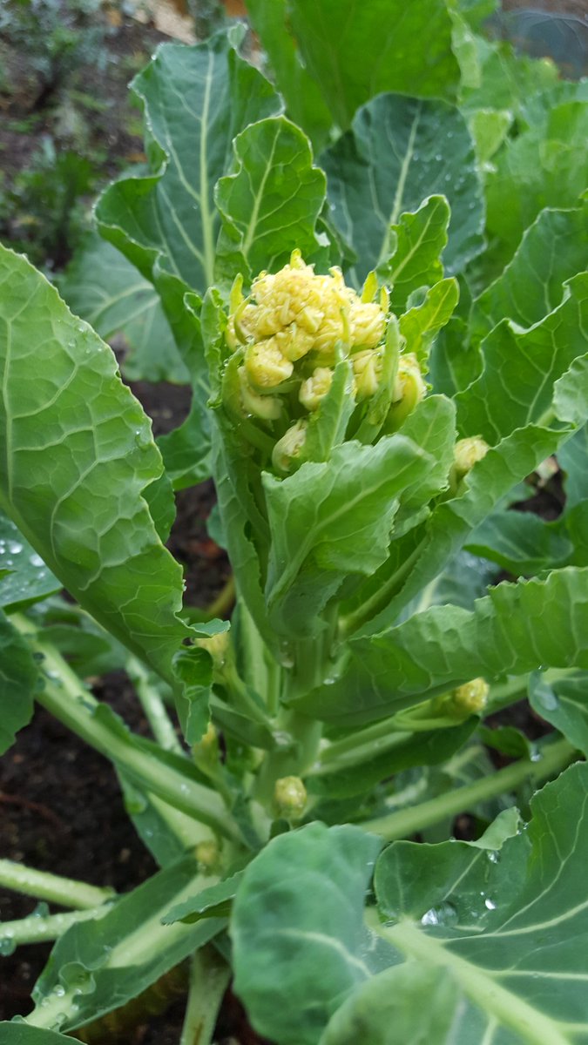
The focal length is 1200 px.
For the leaf with curled edge at 404,178, the width is 3 inches.
Side to side, the width of the yellow-green florets at 311,355 is about 3 inches.
Along the camera's viewing axis, the waxy blue-green leaf at 184,157 is 24 inches out.
Comparing the yellow-green florets at 311,355 and the leaf with curled edge at 404,178, the smaller distance from the camera belongs to the yellow-green florets.
